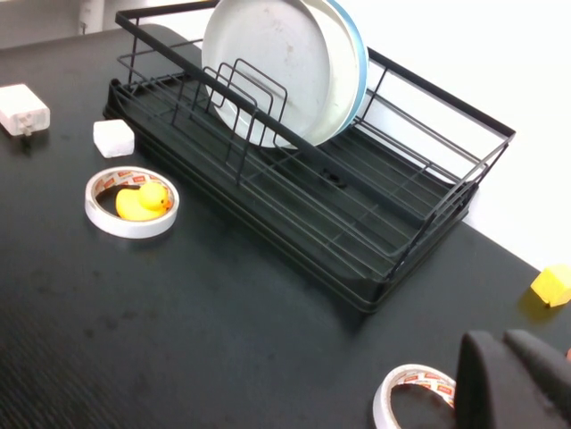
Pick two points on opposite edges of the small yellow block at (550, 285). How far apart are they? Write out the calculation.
True size ≈ 4.7 cm
Opposite edges: (550, 266), (550, 306)
Size in pixels = 306 − 266 = 40 px
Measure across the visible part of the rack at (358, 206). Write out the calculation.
True size ≈ 46.5 cm
Opposite edges: (116, 20), (450, 228)
Size in pixels = √((450 − 116)² + (228 − 20)²) = 393 px
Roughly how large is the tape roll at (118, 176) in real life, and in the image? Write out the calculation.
True size ≈ 9.0 cm
Opposite edges: (85, 202), (178, 202)
Size in pixels = 178 − 85 = 93 px
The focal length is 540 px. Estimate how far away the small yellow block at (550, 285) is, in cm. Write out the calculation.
Distance = focal length × true size / size in pixels = 540 × 4.7 / 40 = 63.5 cm
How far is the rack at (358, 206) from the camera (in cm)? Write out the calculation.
Distance = focal length × true size / size in pixels = 540 × 46.5 / 393 = 63.9 cm
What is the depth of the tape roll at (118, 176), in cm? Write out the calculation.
Distance = focal length × true size / size in pixels = 540 × 9.0 / 93 = 52.3 cm
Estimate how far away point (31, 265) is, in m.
0.473
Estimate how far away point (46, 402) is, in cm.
39.0
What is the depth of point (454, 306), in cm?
60.6
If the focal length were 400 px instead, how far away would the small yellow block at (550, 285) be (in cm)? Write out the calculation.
Distance = focal length × true size / size in pixels = 400 × 4.7 / 40 = 47.0 cm
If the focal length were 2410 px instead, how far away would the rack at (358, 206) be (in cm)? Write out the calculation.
Distance = focal length × true size / size in pixels = 2410 × 46.5 / 393 = 285.2 cm
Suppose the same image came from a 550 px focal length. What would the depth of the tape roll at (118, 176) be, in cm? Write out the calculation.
Distance = focal length × true size / size in pixels = 550 × 9.0 / 93 = 53.2 cm
